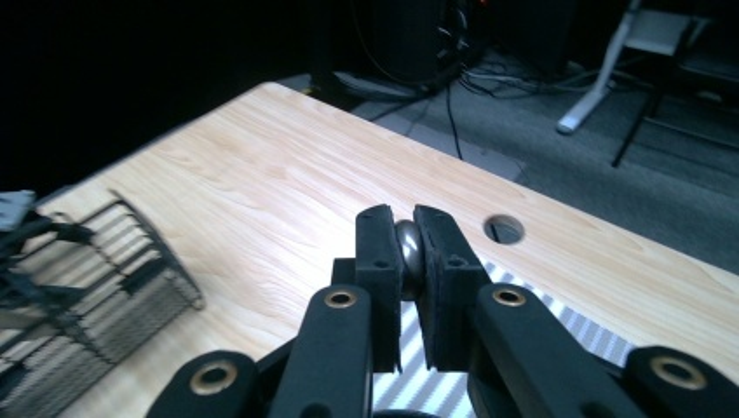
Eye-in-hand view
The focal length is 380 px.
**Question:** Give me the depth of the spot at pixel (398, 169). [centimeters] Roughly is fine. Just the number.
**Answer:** 56

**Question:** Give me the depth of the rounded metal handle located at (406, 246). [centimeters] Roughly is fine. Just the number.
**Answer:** 9

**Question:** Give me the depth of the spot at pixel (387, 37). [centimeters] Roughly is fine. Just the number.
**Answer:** 164

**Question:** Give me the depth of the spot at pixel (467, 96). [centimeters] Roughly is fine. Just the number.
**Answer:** 186

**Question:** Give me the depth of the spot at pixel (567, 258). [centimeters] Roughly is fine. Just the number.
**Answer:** 43

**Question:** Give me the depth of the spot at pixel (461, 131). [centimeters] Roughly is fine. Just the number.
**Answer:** 168

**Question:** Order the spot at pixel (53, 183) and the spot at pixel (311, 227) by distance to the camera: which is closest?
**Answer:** spot at pixel (311, 227)

